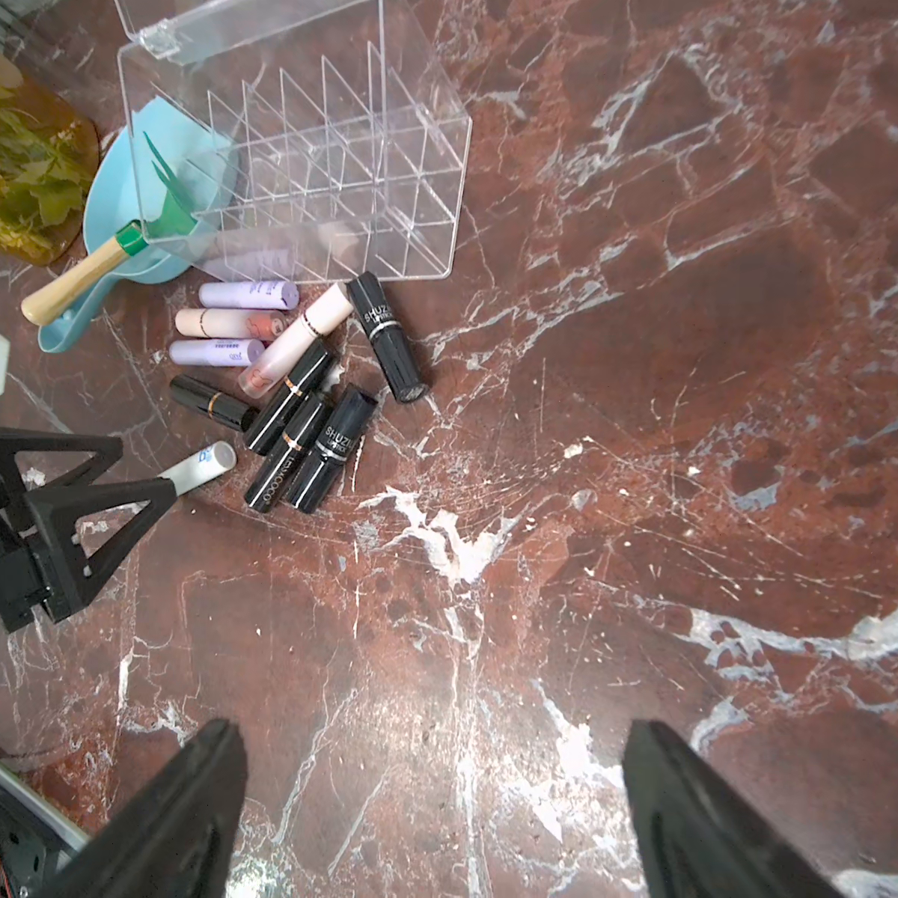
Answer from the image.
**If a printed copy of the photo were rotated by 180 degrees twice, where would the black lipstick seen at (306, 422) be, right or left?**
left

**Right or left: which direction should I push the black lipstick seen at (306, 422) to close its gap with the photo's centre line?**
right

